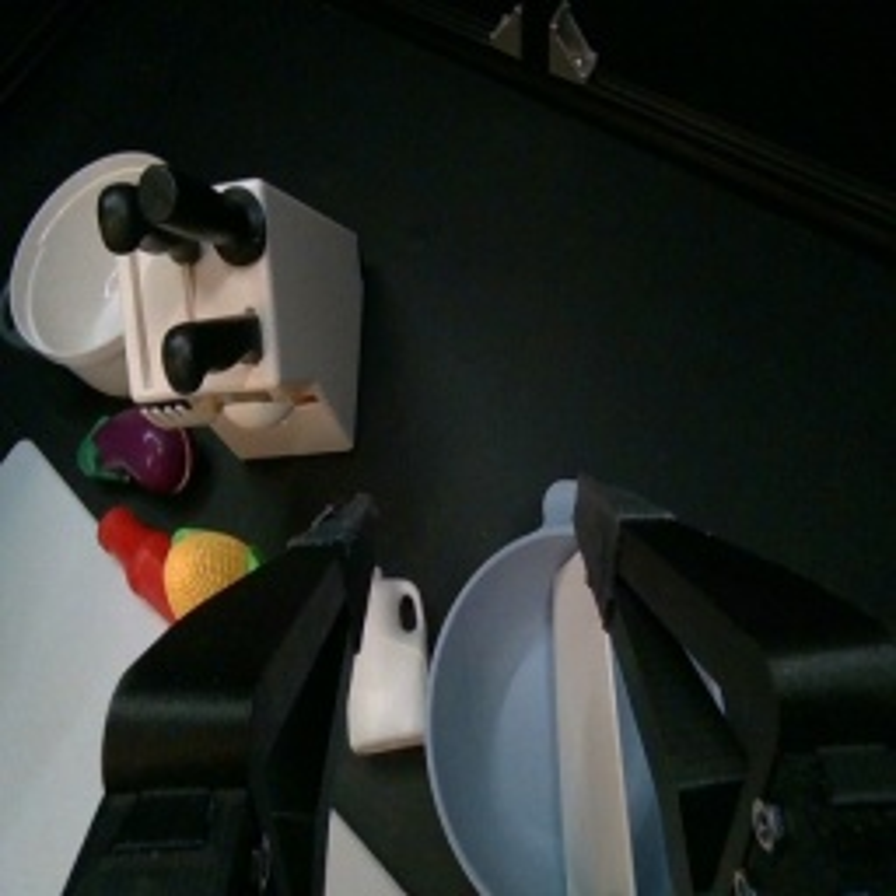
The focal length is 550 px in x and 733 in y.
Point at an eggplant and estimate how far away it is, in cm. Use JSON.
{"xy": [145, 446], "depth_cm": 36.6}
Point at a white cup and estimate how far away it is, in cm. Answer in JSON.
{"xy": [386, 670], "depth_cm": 29.2}
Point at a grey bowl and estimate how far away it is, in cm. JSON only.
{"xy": [526, 719], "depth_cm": 28.9}
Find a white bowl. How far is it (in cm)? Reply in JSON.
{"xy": [82, 250], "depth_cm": 45.0}
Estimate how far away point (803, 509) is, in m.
0.301
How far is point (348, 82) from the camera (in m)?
0.497
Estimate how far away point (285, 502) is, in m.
0.367
